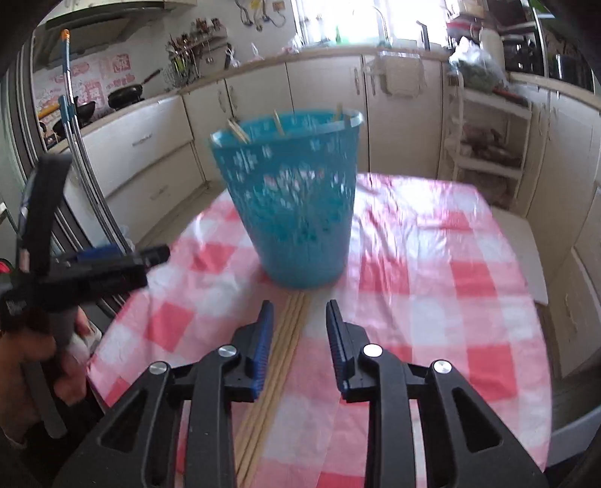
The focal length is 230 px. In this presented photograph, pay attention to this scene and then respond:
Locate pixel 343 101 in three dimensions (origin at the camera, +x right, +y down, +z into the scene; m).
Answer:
(0.202, -0.708, 0.920)

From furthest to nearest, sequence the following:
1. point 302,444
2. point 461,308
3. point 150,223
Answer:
1. point 150,223
2. point 461,308
3. point 302,444

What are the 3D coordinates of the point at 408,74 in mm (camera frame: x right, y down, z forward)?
(425, -692, 634)

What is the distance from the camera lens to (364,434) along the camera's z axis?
0.123 m

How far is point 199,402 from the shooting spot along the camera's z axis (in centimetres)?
5.3

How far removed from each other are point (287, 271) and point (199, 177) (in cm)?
150.8

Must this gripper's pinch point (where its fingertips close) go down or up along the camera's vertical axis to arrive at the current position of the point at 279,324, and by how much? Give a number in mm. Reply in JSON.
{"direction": "down", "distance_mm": 33}

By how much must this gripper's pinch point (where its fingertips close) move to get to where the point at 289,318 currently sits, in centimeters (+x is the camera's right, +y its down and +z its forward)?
(-1.2, 2.8, 8.5)

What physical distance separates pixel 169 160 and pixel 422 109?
1399mm

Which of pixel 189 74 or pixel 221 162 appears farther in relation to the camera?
pixel 189 74

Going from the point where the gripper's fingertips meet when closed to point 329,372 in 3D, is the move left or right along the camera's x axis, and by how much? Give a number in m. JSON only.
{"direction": "right", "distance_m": 0.023}

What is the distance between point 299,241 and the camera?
19.3 cm

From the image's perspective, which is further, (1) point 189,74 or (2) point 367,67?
(1) point 189,74

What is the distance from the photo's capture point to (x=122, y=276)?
0.121 metres

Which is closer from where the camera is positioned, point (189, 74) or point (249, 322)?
point (249, 322)

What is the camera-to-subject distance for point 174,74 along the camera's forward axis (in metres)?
1.268

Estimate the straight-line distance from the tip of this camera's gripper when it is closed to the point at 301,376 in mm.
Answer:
77

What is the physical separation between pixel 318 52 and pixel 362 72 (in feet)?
0.742

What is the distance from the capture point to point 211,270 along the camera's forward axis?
0.922 ft

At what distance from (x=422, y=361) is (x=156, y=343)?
262 millimetres

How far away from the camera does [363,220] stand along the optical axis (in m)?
0.317

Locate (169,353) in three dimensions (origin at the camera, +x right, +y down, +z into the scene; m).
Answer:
(-0.133, 0.104, 0.192)

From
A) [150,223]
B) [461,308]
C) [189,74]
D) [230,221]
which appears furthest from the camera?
[189,74]

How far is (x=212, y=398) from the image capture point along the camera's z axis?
5.5cm

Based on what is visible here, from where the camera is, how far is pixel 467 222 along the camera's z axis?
0.910 ft

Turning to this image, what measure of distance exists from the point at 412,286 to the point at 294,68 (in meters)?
1.128

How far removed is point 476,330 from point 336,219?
0.567ft
